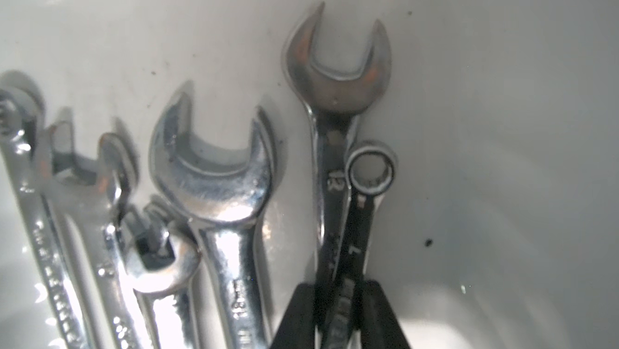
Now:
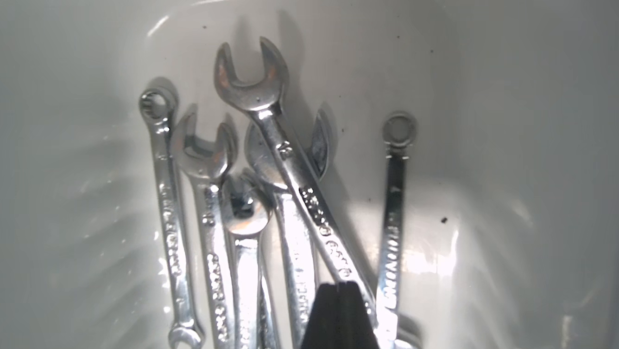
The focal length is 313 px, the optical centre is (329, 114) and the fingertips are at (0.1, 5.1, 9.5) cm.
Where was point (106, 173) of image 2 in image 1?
out of view
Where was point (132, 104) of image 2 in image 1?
out of view
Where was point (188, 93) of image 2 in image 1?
[58, 93]
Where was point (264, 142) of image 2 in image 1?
[178, 158]
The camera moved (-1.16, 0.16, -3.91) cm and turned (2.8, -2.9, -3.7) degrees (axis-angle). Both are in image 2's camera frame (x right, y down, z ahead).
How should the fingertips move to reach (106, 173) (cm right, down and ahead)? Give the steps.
Match in image 1: out of view, so can't triangulate
Depth ≈ 12.1 cm
Right of the camera ≈ -8.6 cm
Down from the camera ≈ 2.1 cm
From the fingertips = (right, down, depth) - fingertips = (-8.6, 2.1, 12.1) - (0.1, 5.1, 9.5) = (-8.7, -3.0, 2.6) cm
Between the fingers? no
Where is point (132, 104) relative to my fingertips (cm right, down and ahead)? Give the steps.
Match in image 1: out of view, so can't triangulate
Depth ≈ 12.3 cm
Right of the camera = (x - centre x) × depth / focal length = (132 - 329) × 12.3 / 313 = -7.7 cm
Down from the camera = (y - centre y) × depth / focal length = (104 - 114) × 12.3 / 313 = -0.4 cm
From the fingertips = (right, down, depth) - fingertips = (-7.7, -0.4, 12.3) - (0.1, 5.1, 9.5) = (-7.8, -5.5, 2.8) cm
Between the fingers? no
